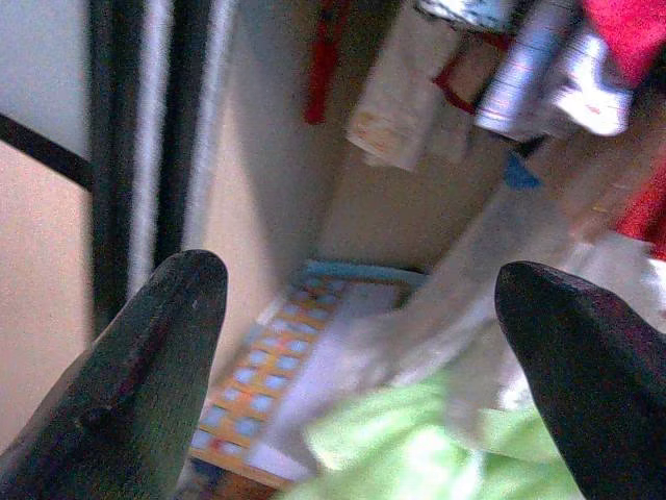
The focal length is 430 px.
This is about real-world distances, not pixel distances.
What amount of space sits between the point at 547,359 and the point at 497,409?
0.29m

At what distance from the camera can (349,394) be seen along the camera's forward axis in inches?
21.61

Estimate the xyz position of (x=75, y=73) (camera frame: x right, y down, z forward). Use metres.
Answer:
(-0.166, -0.113, 0.270)

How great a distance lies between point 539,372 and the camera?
8.5 cm

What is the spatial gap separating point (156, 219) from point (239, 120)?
0.622 feet

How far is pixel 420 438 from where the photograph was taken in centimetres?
38.5

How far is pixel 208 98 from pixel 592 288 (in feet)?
0.86

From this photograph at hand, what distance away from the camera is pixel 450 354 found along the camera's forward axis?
0.43 m

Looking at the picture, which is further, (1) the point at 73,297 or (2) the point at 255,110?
(2) the point at 255,110

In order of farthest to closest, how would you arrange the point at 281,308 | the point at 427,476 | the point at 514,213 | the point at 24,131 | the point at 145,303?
the point at 281,308
the point at 514,213
the point at 427,476
the point at 24,131
the point at 145,303

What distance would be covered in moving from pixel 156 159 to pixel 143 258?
0.07m

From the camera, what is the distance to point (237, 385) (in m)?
0.61

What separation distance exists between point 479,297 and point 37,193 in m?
0.39

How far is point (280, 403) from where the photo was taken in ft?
1.88

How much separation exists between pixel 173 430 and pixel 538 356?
0.07 meters

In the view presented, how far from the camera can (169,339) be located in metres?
0.07

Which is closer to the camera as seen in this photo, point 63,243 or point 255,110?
point 63,243

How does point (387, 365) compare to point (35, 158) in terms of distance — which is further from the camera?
point (387, 365)

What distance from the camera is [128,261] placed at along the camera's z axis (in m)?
0.31

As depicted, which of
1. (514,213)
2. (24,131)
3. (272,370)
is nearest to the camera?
(24,131)

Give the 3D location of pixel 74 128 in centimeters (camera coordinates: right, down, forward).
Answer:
(-17.7, -8.3, 28.7)

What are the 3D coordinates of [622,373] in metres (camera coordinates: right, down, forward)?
(0.042, 0.018, 0.061)

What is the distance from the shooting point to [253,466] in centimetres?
50.5
